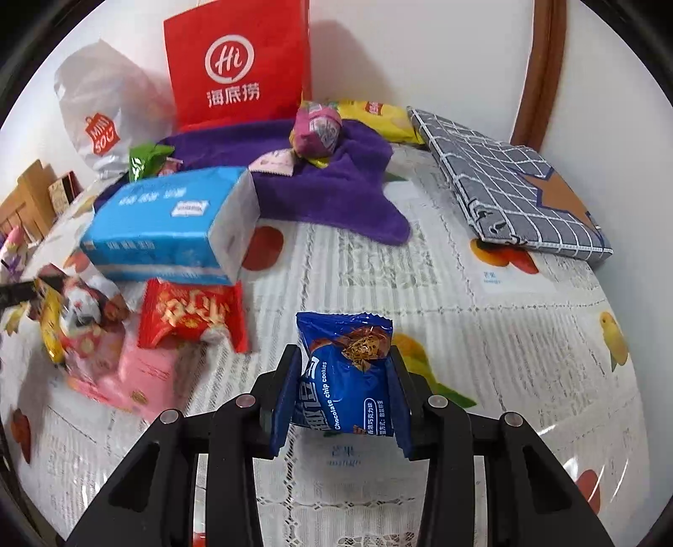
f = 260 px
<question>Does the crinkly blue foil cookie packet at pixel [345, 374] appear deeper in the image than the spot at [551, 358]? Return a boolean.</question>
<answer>False</answer>
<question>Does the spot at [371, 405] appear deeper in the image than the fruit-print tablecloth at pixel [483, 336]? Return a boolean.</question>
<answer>False</answer>
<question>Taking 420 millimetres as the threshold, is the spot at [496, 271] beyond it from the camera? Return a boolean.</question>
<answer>False</answer>
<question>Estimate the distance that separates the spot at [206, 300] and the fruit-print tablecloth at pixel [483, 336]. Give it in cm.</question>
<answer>18.7 centimetres</answer>
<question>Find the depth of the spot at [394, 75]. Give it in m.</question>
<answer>0.361 metres</answer>
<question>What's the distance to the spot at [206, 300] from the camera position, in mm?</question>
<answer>149 millimetres</answer>
